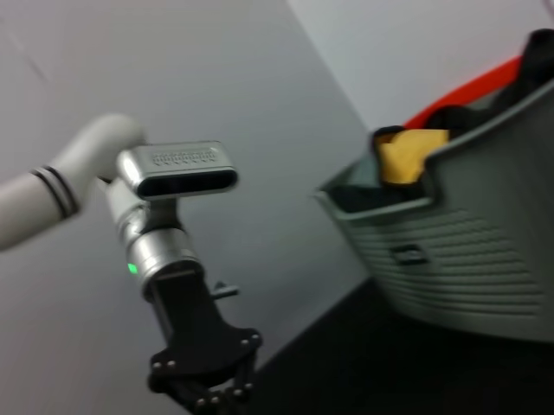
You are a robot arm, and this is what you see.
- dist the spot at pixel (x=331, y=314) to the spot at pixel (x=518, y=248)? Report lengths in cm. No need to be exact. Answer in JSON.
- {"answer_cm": 44}
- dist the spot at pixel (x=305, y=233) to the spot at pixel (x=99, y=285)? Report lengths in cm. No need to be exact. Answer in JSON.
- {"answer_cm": 32}
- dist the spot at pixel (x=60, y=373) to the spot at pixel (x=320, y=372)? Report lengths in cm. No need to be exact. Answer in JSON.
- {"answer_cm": 34}
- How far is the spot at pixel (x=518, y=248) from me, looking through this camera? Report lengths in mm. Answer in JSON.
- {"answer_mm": 402}
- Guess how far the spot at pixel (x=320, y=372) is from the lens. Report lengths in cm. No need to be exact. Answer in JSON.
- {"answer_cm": 68}
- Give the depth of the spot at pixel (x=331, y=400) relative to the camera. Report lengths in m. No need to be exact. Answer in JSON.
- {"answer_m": 0.59}
